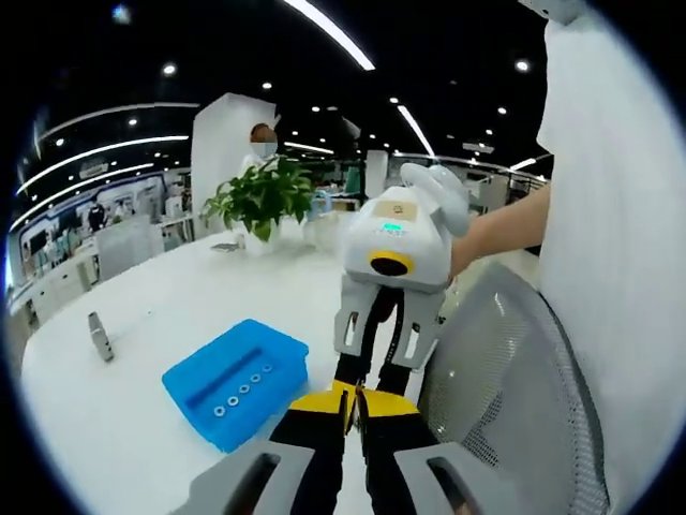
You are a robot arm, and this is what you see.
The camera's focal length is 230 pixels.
Which one is less deep in the scene, the spot at pixel <266, 178> or the spot at pixel <219, 380>?

That would be the spot at pixel <219, 380>.

Could you estimate how far the green plant at <263, 199> is from the camera (mm)?

Roughly 592 millimeters.

Would you say the spot at pixel <527, 412> sits under 270 millimeters away from the camera?

Yes

